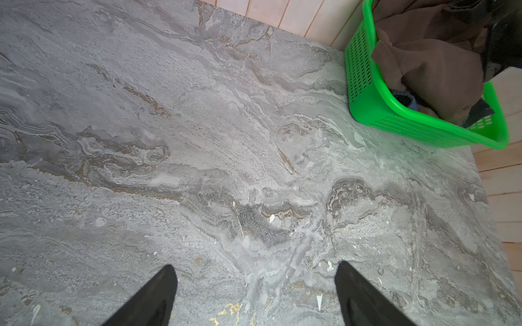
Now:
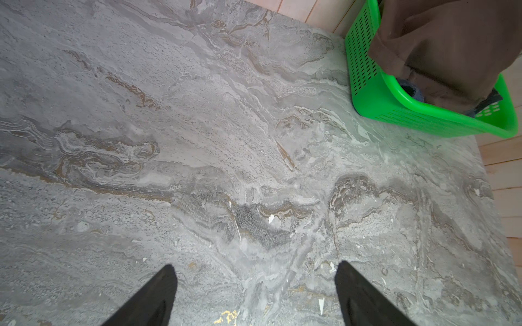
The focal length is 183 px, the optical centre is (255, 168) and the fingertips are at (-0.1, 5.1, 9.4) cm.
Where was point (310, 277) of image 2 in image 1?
[309, 274]
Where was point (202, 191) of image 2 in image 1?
[208, 191]
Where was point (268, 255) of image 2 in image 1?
[269, 253]
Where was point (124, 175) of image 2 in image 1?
[138, 176]
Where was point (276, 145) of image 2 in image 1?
[276, 150]
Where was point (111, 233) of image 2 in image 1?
[126, 228]
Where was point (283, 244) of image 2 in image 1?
[283, 242]
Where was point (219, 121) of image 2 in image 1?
[224, 127]
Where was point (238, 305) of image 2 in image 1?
[240, 298]
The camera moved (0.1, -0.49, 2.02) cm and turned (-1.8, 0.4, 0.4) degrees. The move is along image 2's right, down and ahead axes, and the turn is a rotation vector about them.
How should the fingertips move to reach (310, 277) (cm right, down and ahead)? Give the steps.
Match in image 1: (309, 274)
Lens distortion: small
Without the rotation = (309, 274) rotated by (1.8, -0.4, -0.4) degrees = (307, 266)
Disparity in y = 266 − 277 = -11 px
Pixels from centre = 266 − 168 = 98 px
Depth = (focal length × move down − pixels from centre × move ahead) ÷ disparity = (183 × (-0.49) − 98 × 2.02) ÷ (-11) = (-89.67 − 197.96) ÷ (-11) = -287.63 ÷ (-11) = 26.1 cm
Right of the camera ≈ 7.9 cm
Down from the camera ≈ 14.4 cm
From the fingertips = (right, down, depth) − fingertips = (7.9, 14.4, 26.1) − (-0.1, 5.1, 9.4) = (8.0, 9.3, 16.7) cm
Between the fingers? no
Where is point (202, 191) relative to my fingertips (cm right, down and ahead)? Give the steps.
Match in image 1: (208, 191)
Lens distortion: small
Without the rotation = (208, 191) rotated by (1.8, -0.4, -0.4) degrees = (207, 186)
Disparity in x = 207 − 202 = 5 px, too small to triangulate
Estimated depth ≈ 24.0 cm
Right of the camera ≈ -6.9 cm
Down from the camera ≈ 2.8 cm
From the fingertips = (right, down, depth) − fingertips = (-6.9, 2.8, 24.0) − (-0.1, 5.1, 9.4) = (-6.8, -2.3, 14.6) cm
Between the fingers? no
